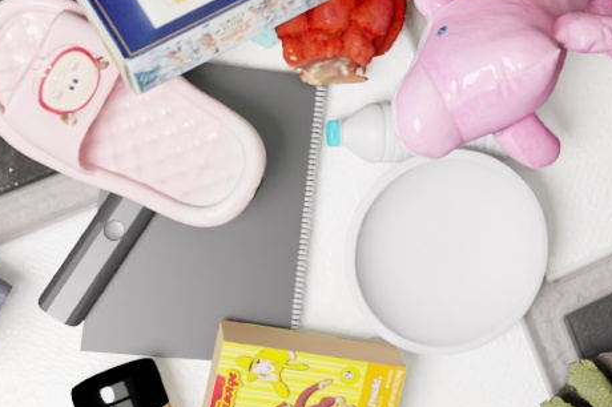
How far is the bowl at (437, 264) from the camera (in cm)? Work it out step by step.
Edge pixels: (455, 151), (455, 353)
Actual span: about 14.6 cm
Span in pixels = 353 - 151 = 202 px
Focal length: about 1220 px
Depth = focal length * actual span / span in pixels = 1220 * 14.6 / 202 = 88.2 cm
